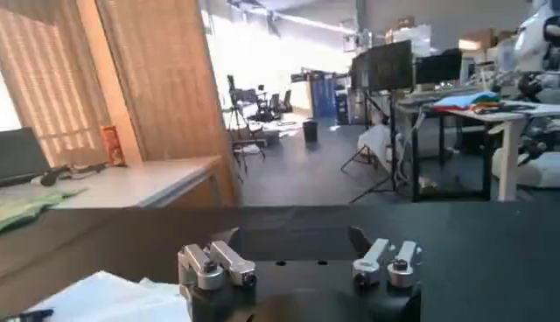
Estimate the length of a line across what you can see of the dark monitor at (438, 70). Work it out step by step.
Physical span ≈ 34.4 cm
Edges: (436, 56), (441, 81)
Apparent span = √((441 − 436)² + (81 − 56)²) = 25 px
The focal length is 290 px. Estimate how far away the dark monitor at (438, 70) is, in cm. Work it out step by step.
Depth = focal length × physical span ÷ apparent span = 290 × 34.4 ÷ 25 = 399.0 cm
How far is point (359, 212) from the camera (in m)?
0.59
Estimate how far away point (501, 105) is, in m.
1.49
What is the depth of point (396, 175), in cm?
239.1
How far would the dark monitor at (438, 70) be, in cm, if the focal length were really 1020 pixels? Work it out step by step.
Depth = focal length × physical span ÷ apparent span = 1020 × 34.4 ÷ 25 = 1403.5 cm
